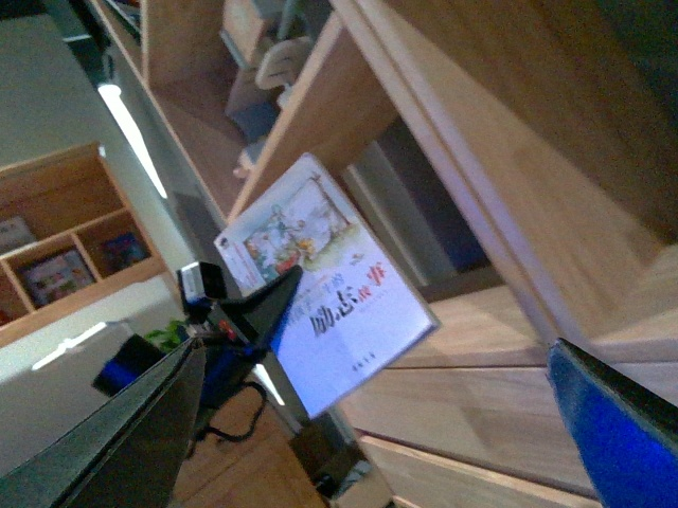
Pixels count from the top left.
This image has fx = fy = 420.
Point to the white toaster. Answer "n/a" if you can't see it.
n/a

Find the held book. Give the pixel, then the depth in mm. Answer "n/a" if you can't see it.
column 327, row 286, 374 mm

Which is closer: the spot at pixel column 671, row 386, the spot at pixel column 122, row 485?
The spot at pixel column 122, row 485

Distance of the spot at pixel column 408, row 399 from the lens (mm)?
About 590 mm

